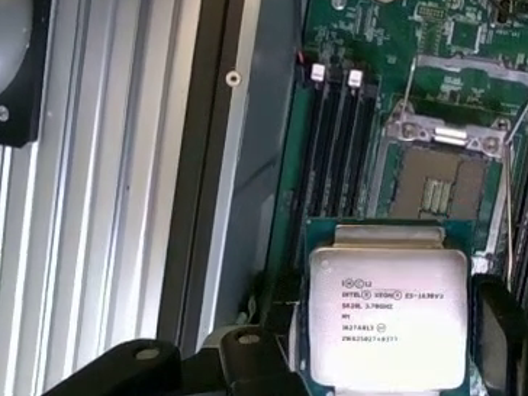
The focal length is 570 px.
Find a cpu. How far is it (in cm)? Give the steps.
Position in the image: (386, 318)
Edges: (306, 314), (467, 314)
Span in pixels = 467 - 306 = 161 px
True span ≈ 3.9 cm
Depth = focal length * true span / span in pixels = 570 * 3.9 / 161 = 13.8 cm
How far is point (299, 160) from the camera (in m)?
0.332
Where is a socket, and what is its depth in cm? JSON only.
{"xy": [441, 182], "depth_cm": 32.2}
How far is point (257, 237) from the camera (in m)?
0.311
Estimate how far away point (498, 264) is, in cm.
32.8
